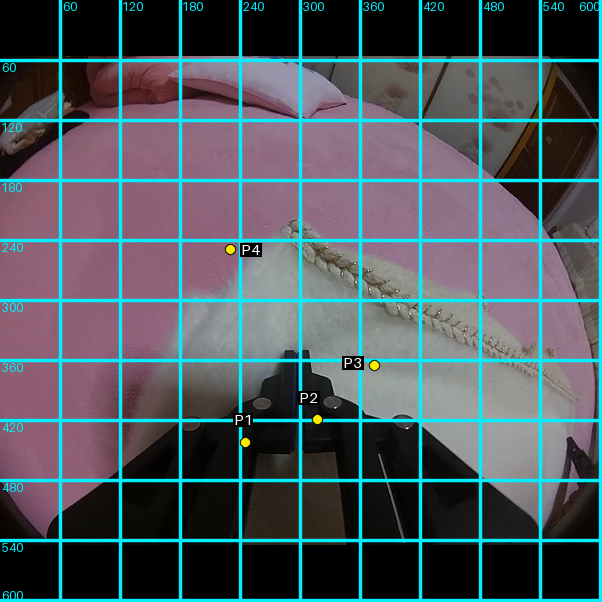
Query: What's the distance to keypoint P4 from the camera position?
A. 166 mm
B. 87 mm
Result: A
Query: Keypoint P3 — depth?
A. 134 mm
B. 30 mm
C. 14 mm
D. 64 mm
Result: A
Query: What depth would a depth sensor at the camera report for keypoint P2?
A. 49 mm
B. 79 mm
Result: B
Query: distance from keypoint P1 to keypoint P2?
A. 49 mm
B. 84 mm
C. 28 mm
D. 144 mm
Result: C
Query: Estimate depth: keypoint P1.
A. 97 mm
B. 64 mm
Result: B
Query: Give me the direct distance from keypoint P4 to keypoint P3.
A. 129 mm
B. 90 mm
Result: A
